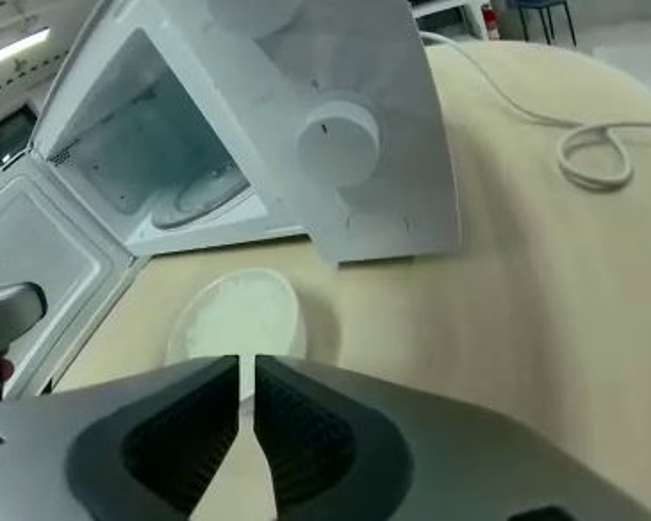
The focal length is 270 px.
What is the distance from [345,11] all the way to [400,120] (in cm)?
5.0

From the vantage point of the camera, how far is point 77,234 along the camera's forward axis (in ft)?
0.908

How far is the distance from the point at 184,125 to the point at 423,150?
0.494 m

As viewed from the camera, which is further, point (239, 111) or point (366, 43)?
point (239, 111)

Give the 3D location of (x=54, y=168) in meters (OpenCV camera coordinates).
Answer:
(-0.360, -0.119, 0.230)

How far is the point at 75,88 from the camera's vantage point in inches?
5.35

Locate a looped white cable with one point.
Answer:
(596, 156)

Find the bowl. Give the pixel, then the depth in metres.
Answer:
[236,313], 0.179 metres

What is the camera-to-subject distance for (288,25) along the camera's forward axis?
0.084 metres

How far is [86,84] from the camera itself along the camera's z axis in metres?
0.135

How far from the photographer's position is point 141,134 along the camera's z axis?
1.239ft

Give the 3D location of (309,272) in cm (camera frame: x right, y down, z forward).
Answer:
(-1.4, 1.0, 24.0)

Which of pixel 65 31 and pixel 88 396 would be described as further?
pixel 65 31

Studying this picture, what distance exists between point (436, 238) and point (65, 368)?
18.52 inches

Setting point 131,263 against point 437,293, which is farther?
point 131,263

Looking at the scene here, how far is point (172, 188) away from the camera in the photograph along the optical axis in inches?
16.36

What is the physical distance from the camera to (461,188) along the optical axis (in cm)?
23.4

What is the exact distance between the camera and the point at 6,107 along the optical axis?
170.1 cm

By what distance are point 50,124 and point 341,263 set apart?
34.1cm
